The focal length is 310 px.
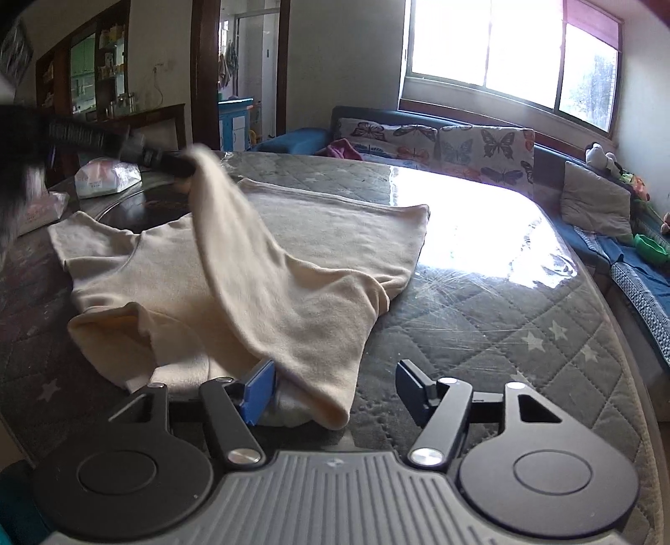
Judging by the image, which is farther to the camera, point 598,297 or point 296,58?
point 296,58

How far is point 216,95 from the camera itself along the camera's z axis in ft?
7.15

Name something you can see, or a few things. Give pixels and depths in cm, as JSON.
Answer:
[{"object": "cream long-sleeved garment", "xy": [318, 235], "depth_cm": 31.9}, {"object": "table", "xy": [482, 319], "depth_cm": 23.3}]

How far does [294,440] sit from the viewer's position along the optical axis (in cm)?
14.9

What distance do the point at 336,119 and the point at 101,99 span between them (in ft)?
9.19

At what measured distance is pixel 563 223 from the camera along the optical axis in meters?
1.42

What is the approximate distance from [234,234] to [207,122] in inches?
105.92

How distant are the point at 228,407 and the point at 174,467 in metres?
0.03

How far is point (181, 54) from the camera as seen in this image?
1788 millimetres

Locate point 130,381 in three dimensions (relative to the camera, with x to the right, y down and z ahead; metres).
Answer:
(-0.125, 0.056, 0.156)

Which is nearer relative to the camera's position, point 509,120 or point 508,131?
point 508,131

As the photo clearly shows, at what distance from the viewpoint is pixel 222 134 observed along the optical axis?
2.81 metres

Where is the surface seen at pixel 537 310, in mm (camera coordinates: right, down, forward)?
(189, 19, 246)

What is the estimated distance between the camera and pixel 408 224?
13.87 inches

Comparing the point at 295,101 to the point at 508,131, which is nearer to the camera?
the point at 508,131

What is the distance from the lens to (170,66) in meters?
1.86

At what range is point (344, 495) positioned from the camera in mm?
46

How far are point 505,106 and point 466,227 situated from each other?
8.206 ft
